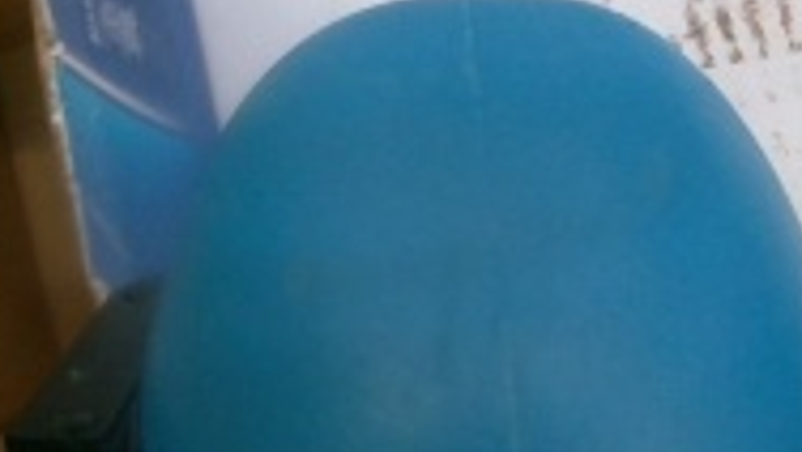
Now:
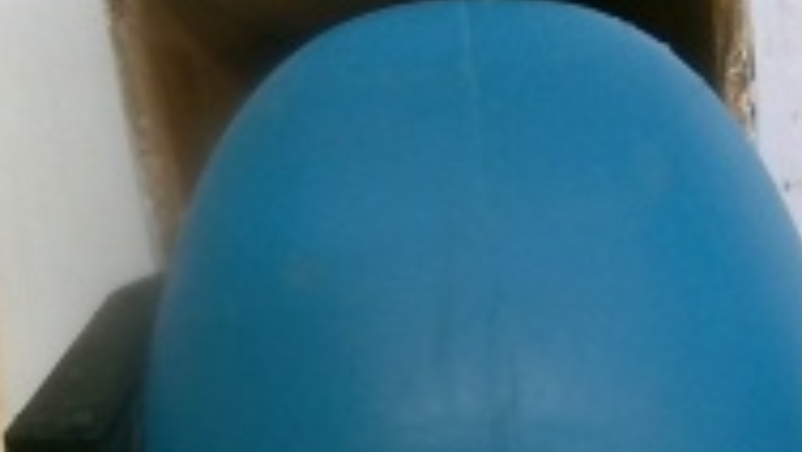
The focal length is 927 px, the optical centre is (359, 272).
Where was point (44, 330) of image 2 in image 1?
out of view
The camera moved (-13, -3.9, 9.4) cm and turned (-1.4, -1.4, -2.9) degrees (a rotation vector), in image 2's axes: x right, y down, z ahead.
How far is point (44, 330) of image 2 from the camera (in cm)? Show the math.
Same point in image 1: out of view, so can't triangulate
Depth ≈ 33.8 cm
